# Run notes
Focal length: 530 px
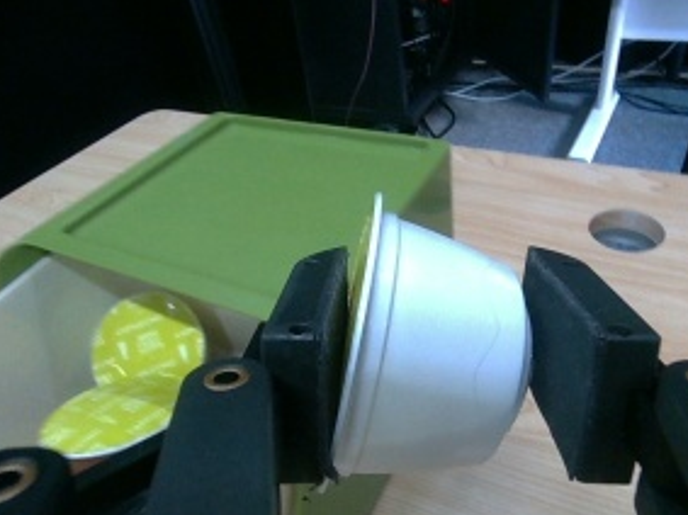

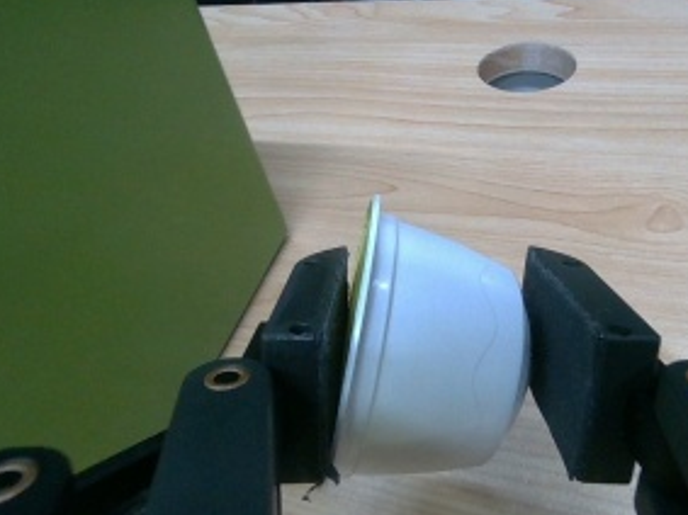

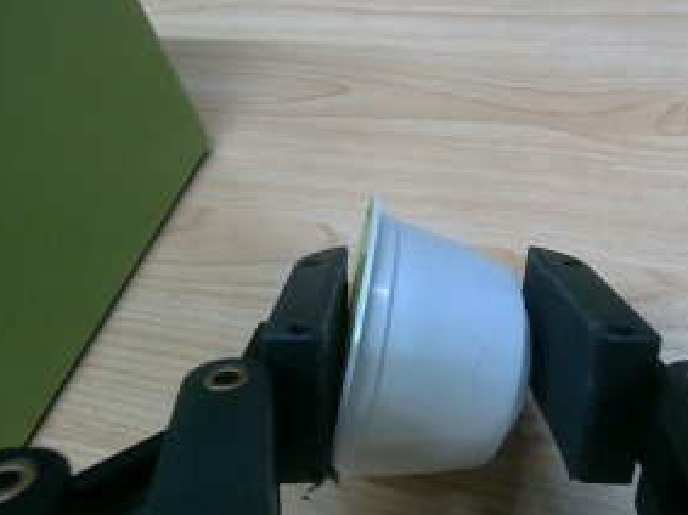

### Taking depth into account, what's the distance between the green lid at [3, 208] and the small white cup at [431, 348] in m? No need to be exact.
0.09

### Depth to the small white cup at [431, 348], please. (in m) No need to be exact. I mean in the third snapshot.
0.07

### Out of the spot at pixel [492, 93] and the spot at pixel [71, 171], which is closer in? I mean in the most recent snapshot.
spot at pixel [71, 171]

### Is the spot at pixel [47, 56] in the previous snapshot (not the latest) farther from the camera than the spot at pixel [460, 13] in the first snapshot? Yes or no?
No.

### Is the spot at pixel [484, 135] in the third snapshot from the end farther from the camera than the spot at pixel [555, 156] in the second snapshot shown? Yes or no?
Yes.

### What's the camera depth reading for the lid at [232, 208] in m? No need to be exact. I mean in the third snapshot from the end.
0.22

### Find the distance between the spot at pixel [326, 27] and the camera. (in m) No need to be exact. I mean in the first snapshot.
1.48

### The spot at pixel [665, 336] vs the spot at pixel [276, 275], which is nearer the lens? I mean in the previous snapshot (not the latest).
spot at pixel [665, 336]

